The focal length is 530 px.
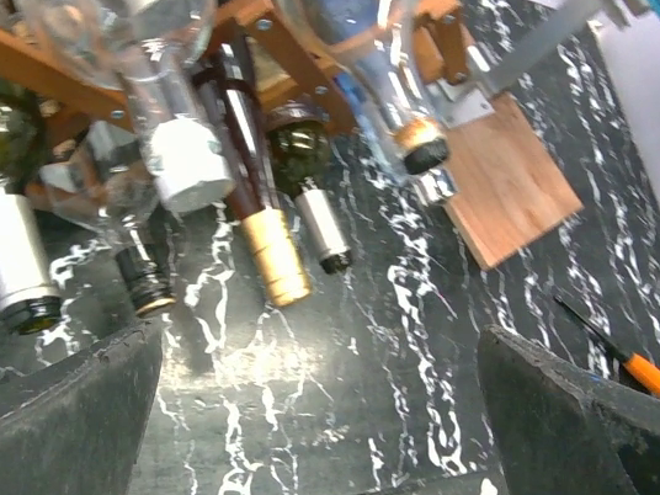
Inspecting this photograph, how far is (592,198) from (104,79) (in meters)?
0.717

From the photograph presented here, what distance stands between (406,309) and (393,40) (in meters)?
0.301

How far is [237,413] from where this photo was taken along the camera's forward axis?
1.447 feet

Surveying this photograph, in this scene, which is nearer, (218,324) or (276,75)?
(276,75)

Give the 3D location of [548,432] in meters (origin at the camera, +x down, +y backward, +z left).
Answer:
(0.036, -0.101, -0.042)

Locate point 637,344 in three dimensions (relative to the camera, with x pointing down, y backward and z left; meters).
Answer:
(0.128, -0.699, -0.407)

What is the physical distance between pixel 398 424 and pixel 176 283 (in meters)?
0.244

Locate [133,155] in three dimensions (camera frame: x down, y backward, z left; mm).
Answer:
(-73, -425, 156)

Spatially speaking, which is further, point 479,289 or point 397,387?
point 479,289

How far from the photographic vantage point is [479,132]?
699 mm

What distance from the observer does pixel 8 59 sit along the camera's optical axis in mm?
249

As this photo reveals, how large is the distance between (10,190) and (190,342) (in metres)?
0.210

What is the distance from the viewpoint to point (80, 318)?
1.366 feet

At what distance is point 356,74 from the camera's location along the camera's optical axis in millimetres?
337

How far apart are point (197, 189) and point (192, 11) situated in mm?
88

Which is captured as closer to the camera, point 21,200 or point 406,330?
point 21,200

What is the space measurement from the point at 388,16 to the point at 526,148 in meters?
0.464

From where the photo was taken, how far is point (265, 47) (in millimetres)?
329

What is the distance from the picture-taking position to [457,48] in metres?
0.439

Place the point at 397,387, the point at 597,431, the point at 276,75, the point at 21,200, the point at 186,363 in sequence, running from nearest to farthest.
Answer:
the point at 597,431 → the point at 21,200 → the point at 276,75 → the point at 186,363 → the point at 397,387

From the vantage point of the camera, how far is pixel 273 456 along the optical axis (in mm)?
440

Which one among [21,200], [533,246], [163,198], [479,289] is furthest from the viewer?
[533,246]

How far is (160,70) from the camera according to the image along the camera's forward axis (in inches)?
9.78
